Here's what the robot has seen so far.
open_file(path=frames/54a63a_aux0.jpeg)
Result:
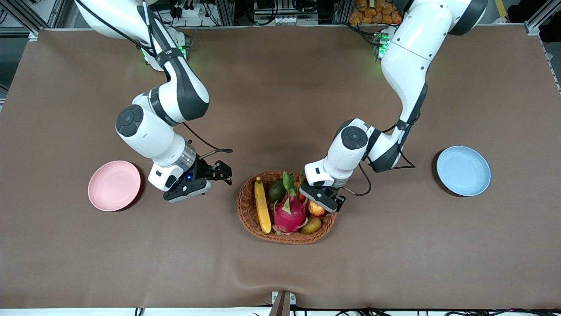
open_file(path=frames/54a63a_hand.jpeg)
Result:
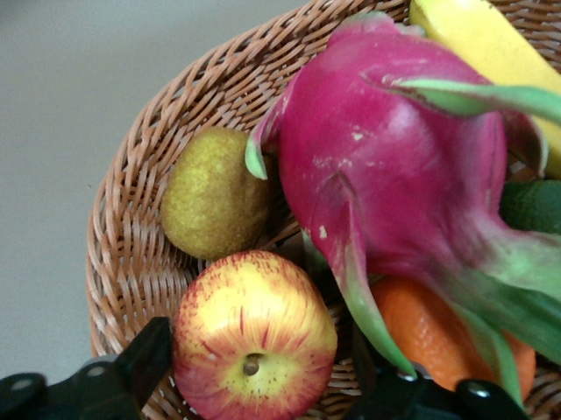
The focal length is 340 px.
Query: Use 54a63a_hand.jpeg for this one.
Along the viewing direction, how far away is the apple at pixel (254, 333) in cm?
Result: about 12.4cm
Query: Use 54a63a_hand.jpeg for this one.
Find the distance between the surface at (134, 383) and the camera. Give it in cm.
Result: about 11.5cm
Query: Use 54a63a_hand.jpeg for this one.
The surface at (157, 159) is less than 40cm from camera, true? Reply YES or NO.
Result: YES
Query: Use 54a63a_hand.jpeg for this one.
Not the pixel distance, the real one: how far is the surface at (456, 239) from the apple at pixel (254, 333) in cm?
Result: about 7.8cm
